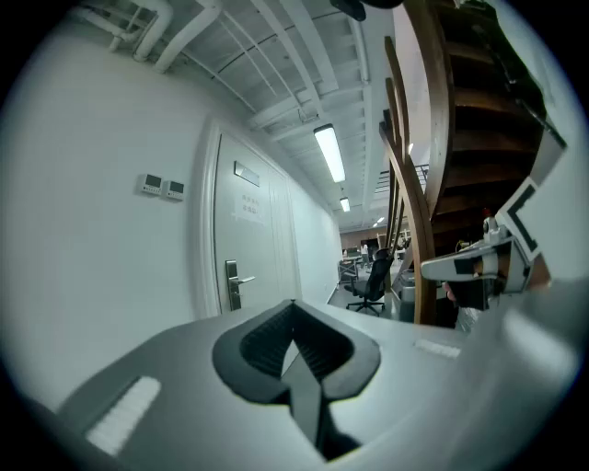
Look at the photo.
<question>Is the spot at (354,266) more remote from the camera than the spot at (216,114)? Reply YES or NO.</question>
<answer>YES</answer>
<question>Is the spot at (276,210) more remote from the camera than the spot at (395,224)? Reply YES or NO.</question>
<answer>NO</answer>
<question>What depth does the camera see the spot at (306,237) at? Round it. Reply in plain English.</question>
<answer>Along the camera's viewing axis, the spot at (306,237) is 1.9m out.</answer>
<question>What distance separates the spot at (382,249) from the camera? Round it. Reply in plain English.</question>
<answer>The spot at (382,249) appears at a camera distance of 1.7m.</answer>
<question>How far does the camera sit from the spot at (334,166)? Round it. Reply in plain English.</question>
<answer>The spot at (334,166) has a depth from the camera of 1.7m.</answer>
